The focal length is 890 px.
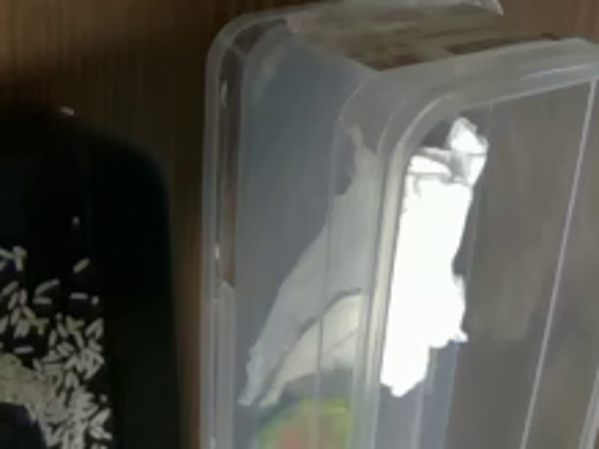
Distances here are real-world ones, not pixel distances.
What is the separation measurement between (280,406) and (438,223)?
0.101 meters

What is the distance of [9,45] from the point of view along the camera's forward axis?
10.95 inches

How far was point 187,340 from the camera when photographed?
368mm

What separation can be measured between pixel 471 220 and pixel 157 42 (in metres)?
0.156

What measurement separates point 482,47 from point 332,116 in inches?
2.23

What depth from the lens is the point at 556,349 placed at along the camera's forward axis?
15.15 inches

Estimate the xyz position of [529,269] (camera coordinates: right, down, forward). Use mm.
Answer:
(101, 20, 382)

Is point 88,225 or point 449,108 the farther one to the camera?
point 88,225

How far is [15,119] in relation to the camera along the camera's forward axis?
0.289 meters

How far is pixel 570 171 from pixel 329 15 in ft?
0.372

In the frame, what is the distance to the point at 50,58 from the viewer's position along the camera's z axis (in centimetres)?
28.7

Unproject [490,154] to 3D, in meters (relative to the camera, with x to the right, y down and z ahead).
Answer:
(0.081, -0.029, 0.366)

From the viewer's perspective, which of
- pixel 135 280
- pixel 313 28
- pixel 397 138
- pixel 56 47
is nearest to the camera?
pixel 397 138

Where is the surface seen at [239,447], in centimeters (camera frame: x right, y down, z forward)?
(-2.3, 9.2, 39.2)

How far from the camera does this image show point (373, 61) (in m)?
0.267

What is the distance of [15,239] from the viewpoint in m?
0.306

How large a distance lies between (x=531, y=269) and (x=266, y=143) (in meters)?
0.132

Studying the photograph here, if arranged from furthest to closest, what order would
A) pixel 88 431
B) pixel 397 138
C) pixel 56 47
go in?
pixel 88 431
pixel 56 47
pixel 397 138

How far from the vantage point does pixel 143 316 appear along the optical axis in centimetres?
34.6

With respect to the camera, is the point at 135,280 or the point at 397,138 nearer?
the point at 397,138

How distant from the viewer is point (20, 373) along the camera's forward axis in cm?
33.0

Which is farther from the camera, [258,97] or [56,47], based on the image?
[258,97]

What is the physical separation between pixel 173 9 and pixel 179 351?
0.136m
